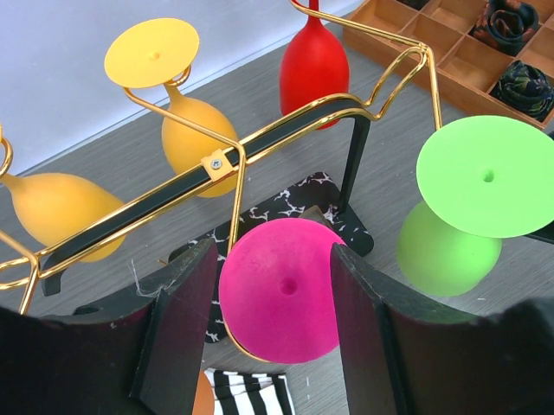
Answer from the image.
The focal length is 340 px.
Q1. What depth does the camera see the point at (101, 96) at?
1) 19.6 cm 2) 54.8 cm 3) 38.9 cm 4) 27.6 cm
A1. 2) 54.8 cm

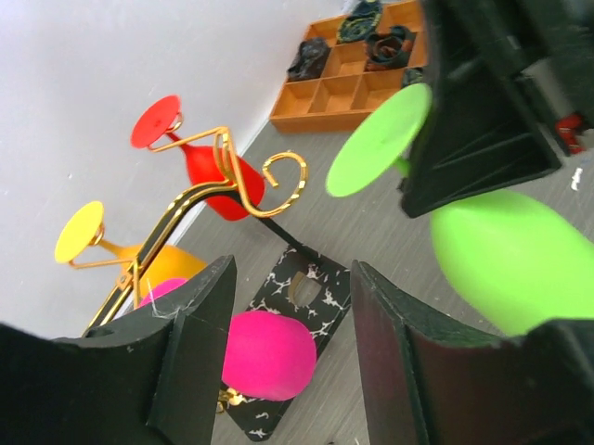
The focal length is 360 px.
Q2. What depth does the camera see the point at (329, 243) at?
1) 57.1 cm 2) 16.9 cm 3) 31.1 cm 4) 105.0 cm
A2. 1) 57.1 cm

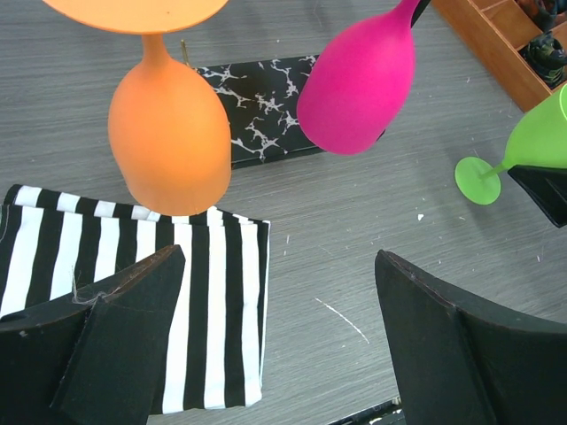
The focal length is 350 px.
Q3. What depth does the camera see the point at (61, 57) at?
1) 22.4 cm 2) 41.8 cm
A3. 2) 41.8 cm

